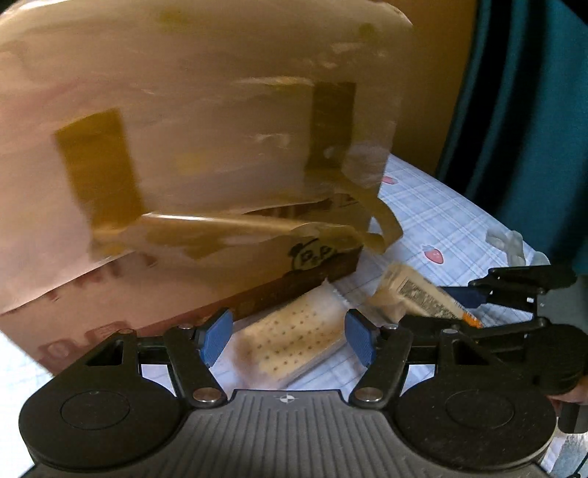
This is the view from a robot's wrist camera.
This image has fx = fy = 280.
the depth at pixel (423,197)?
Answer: 375 mm
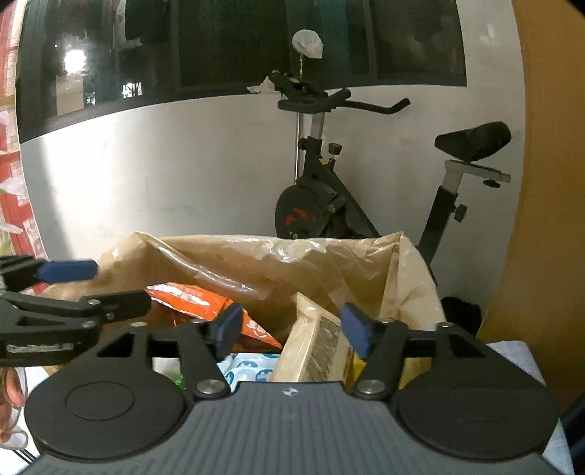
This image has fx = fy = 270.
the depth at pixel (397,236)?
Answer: 222 mm
